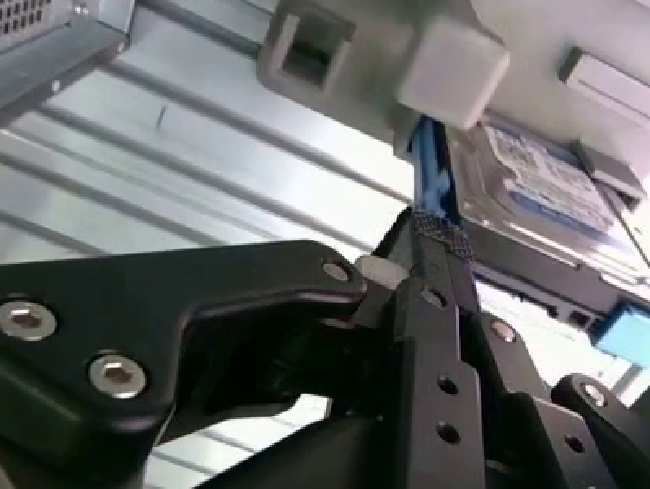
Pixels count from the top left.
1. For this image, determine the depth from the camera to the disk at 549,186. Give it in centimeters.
27.2 centimeters
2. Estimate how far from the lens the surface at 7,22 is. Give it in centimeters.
25.2 centimeters
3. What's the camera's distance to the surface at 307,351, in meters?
0.107 meters
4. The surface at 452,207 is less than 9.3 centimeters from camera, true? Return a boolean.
false
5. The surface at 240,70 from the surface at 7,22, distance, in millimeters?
125 millimeters
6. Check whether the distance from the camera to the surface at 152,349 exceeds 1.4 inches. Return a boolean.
true
